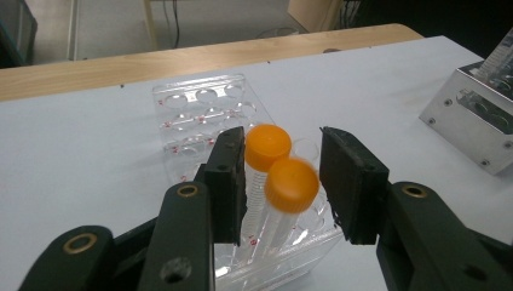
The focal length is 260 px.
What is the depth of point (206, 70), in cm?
39.0
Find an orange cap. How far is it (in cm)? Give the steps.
Pixel: (267, 146)
Opposite edges: (251, 128), (276, 160)
Apparent span = √((276 − 251)² + (160 − 128)²) = 41 px
True span ≈ 1.9 cm
Distance from the camera = focal length × true span ÷ apparent span = 260 × 1.9 ÷ 41 = 12.0 cm
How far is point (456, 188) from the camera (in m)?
0.268
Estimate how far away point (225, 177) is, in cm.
7.6
